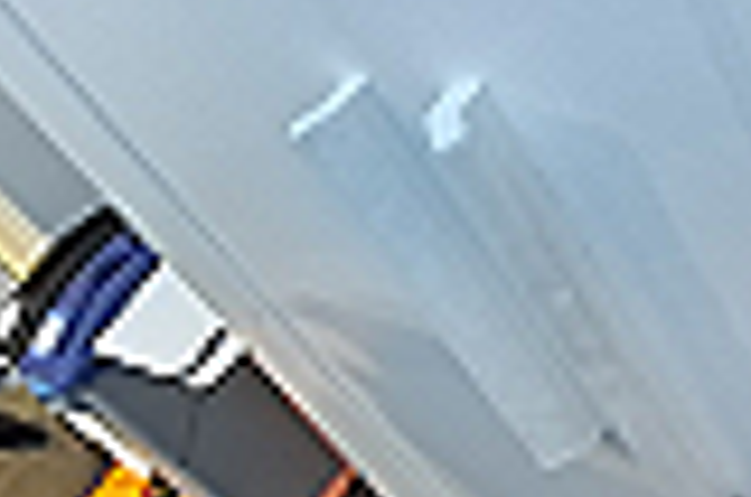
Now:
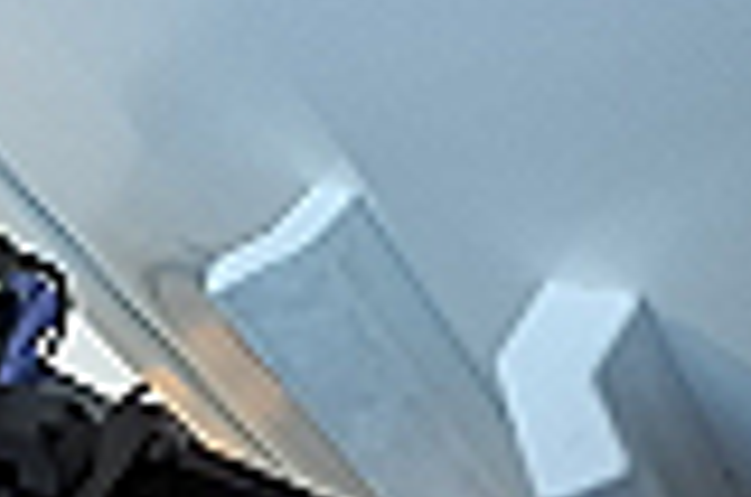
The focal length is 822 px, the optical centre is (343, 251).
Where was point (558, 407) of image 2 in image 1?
[446, 124]
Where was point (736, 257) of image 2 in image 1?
[506, 57]
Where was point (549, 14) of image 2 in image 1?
out of view
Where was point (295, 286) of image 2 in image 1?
[337, 130]
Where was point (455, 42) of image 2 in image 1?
out of view
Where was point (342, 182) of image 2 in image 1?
[358, 72]
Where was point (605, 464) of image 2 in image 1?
[459, 133]
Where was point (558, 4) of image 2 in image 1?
out of view
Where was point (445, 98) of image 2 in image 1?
[397, 12]
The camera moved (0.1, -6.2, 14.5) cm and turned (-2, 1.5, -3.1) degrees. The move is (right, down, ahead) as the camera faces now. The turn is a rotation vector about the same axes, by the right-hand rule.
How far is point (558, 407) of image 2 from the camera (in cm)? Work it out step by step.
Same point in image 1: (446, 124)
Lens distortion: small
Corrected for the turn = (446, 124) rotated by (2, -1.5, 3.1) degrees = (432, 100)
Disparity in y = 100 − 407 = -307 px
Pixels from centre = 100 − 251 = -151 px
Depth = (focal length × move down − pixels from centre × move ahead) / disparity = (822 × (-6.2) − (-151) × 14.5) / (-307) = (-5096.4 − (-2189.5)) / (-307) = -2906.9 / (-307) = 9.5 cm
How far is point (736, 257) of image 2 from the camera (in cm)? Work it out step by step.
Same point in image 1: (506, 57)
Lens distortion: small
Corrected for the turn = (506, 57) rotated by (2, -1.5, 3.1) degrees = (496, 36)
Disparity in x = 496 − 736 = -240 px
Pixels from centre = 496 − 343 = 153 px
Depth = (focal length × move right − pixels from centre × move ahead) / disparity = (822 × 0.1 − 153 × 14.5) / (-240) = (82.2 − 2218.5) / (-240) = -2136.3 / (-240) = 8.9 cm
